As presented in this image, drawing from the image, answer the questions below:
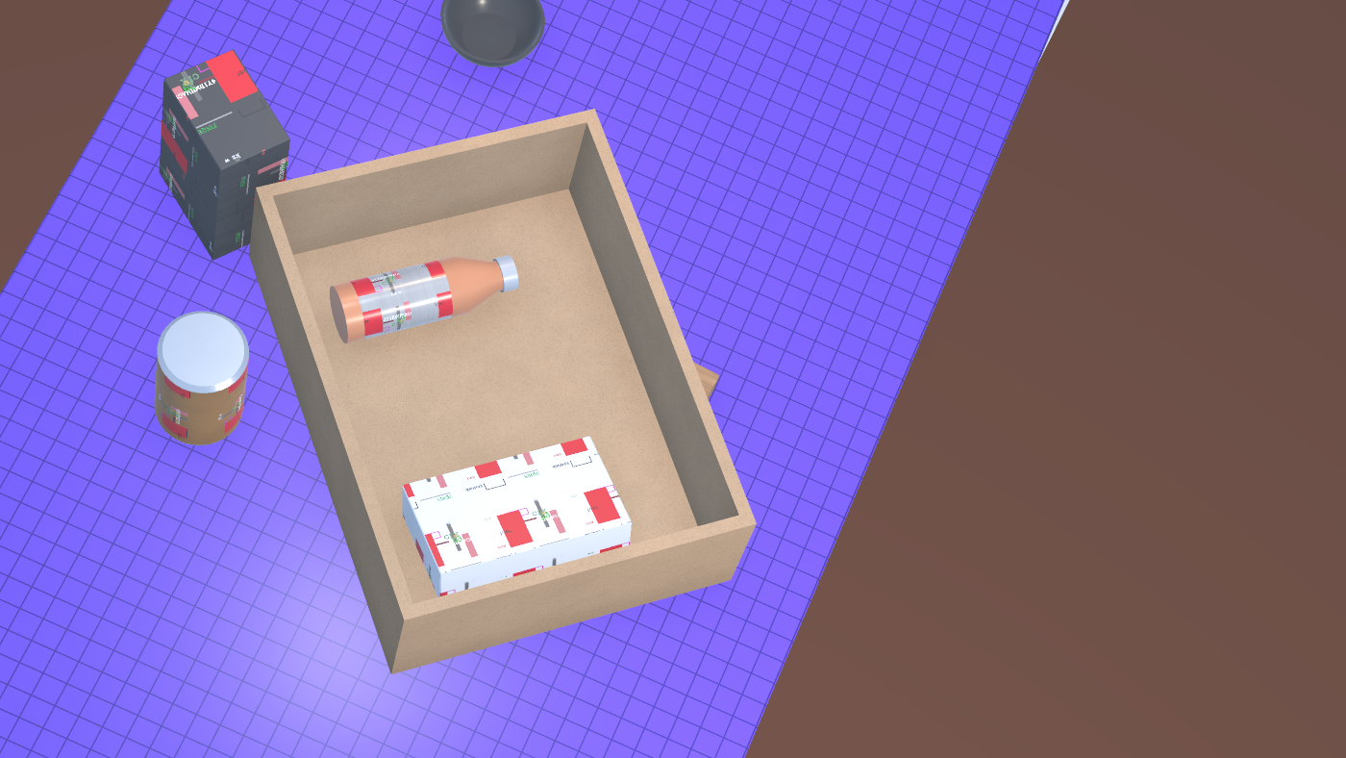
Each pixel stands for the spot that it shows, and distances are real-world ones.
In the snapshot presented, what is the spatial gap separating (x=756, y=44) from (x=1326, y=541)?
4.164 feet

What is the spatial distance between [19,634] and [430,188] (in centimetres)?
51.3

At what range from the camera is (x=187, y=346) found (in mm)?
2737

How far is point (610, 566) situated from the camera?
106.62 inches

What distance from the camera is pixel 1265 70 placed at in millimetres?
4297

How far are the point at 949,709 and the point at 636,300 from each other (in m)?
1.128

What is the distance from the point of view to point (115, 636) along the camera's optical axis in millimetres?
2737

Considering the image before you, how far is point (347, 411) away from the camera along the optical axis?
9.361ft

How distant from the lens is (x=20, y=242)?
12.836 ft

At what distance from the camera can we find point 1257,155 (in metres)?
4.239

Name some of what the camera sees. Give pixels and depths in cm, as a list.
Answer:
- box (219, 149): 276.4 cm
- can (201, 377): 272.7 cm

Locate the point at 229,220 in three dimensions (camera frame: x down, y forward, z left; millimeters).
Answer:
(-133, 2847, 373)

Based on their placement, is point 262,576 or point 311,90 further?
point 311,90

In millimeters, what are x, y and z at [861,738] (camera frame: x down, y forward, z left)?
(405, 3812, -213)

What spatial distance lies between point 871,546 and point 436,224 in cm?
111.6

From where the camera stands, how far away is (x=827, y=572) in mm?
3894
